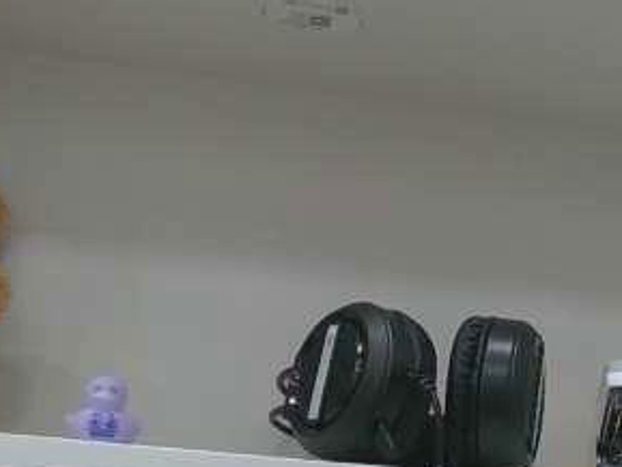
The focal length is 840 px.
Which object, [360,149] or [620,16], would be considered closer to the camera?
[620,16]

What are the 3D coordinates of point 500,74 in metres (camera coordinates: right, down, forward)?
(0.154, -0.127, 0.695)

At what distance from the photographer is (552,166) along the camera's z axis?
0.76 metres

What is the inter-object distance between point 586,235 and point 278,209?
0.892 feet

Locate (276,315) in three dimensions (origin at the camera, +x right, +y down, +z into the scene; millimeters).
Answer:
(-28, 69, 698)

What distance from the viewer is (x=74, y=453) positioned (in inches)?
16.70

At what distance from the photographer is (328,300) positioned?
0.71 m

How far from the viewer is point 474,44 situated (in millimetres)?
656

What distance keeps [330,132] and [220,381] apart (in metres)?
0.23

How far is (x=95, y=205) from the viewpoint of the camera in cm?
71.0

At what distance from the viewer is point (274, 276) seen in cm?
70.7

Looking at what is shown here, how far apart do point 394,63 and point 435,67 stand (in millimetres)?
33

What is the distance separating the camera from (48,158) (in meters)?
0.72

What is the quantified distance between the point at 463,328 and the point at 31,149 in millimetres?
404

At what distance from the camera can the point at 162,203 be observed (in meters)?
0.71

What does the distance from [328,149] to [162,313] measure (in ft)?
0.65

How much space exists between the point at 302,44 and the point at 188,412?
305mm

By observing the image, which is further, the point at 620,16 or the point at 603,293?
the point at 603,293

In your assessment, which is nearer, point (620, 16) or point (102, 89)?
point (620, 16)

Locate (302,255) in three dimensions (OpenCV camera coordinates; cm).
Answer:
(-0.6, 1.9, 71.4)

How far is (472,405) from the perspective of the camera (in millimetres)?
477
